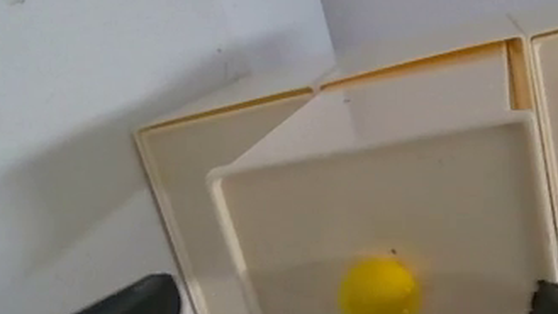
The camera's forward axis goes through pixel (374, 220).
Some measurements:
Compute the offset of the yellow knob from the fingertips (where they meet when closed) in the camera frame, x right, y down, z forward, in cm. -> (0.7, -0.1, 0.1)
